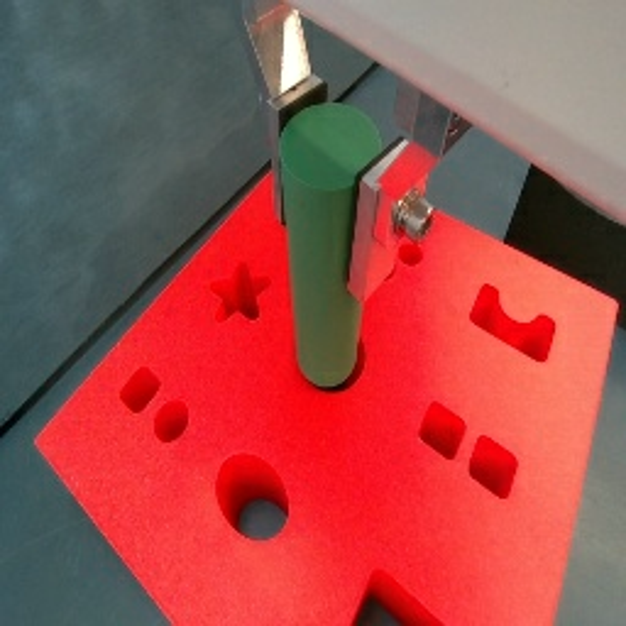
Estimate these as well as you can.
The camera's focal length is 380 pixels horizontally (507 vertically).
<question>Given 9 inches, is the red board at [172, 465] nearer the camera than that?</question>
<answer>Yes</answer>
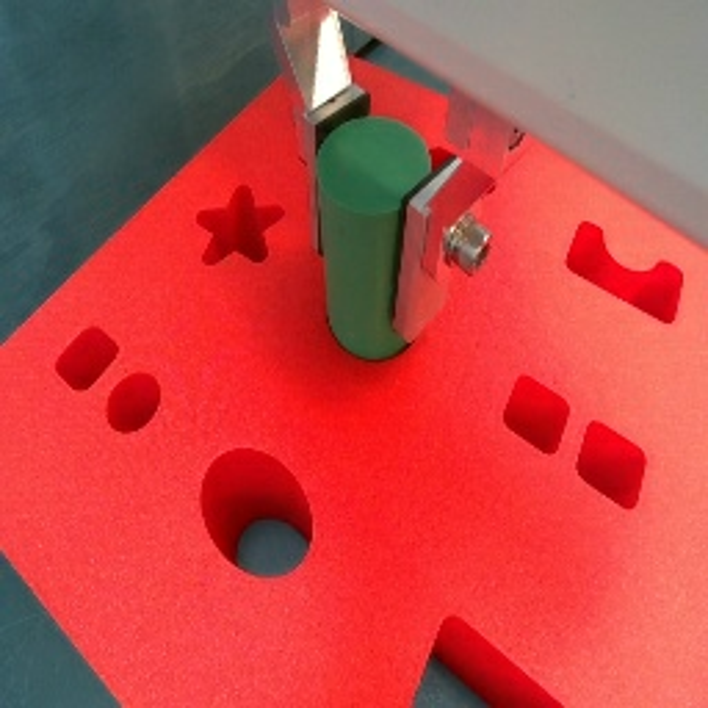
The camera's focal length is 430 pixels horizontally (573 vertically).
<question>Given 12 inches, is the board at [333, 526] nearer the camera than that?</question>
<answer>Yes</answer>
